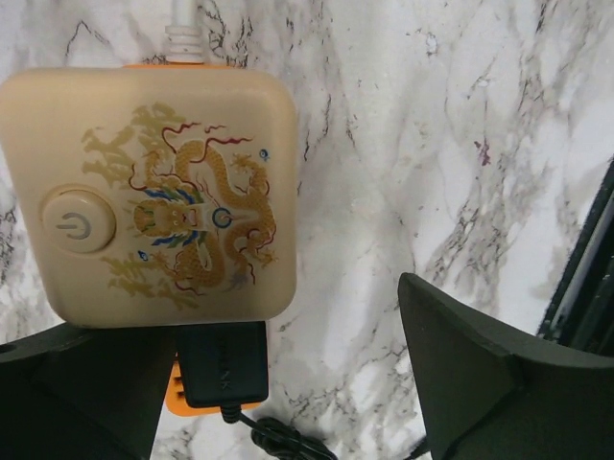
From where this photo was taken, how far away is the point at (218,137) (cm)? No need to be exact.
~7 cm
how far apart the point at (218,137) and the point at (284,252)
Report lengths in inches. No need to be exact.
~1 in
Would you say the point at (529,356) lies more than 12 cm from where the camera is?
No
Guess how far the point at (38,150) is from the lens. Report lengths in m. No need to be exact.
~0.07 m
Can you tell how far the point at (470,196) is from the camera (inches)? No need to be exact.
~8 in
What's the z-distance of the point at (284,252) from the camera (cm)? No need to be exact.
~8 cm
